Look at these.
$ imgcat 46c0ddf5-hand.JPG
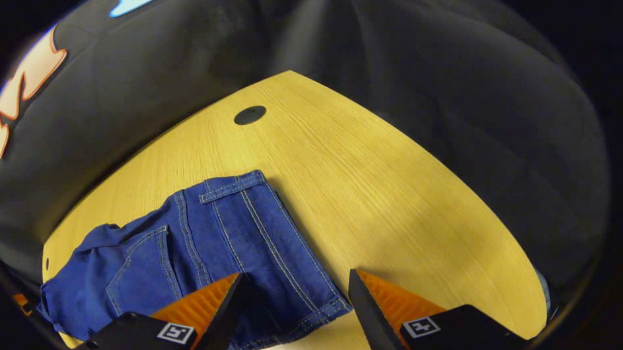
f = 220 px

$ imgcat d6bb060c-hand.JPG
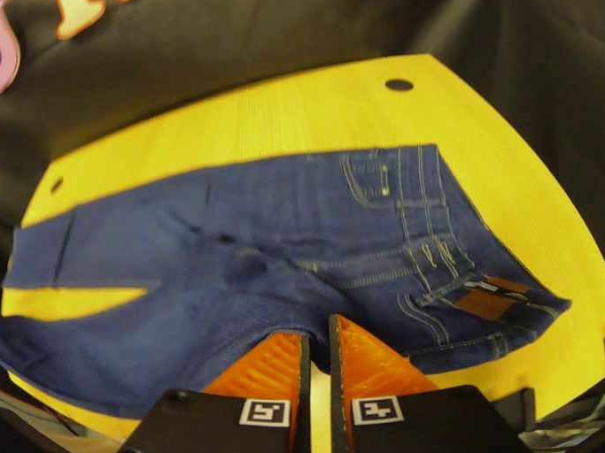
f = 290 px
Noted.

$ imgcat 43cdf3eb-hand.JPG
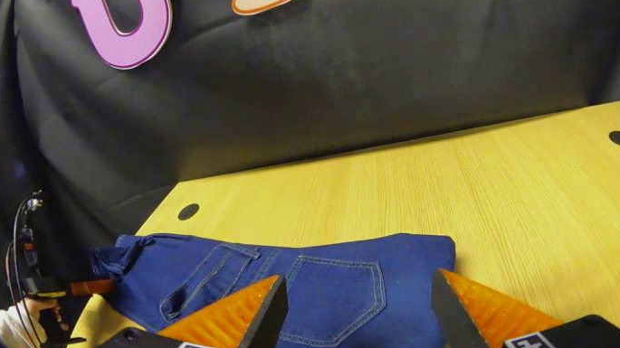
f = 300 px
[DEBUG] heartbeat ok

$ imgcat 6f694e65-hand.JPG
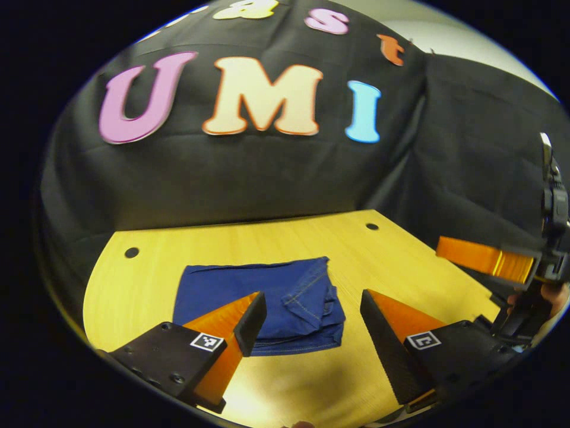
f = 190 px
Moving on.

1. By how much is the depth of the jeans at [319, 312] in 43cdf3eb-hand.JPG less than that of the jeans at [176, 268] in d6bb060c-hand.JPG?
4.8 cm
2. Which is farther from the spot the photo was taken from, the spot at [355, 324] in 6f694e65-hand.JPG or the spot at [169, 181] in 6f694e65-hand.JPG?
The spot at [169, 181] in 6f694e65-hand.JPG
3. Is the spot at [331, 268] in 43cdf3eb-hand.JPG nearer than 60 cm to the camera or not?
Yes
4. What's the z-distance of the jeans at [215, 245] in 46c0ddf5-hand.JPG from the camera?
Approx. 15.2 cm
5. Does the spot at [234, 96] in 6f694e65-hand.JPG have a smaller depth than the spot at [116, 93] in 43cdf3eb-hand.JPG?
Yes
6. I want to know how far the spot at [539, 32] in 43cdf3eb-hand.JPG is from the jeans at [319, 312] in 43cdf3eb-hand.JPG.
Approx. 59.9 cm
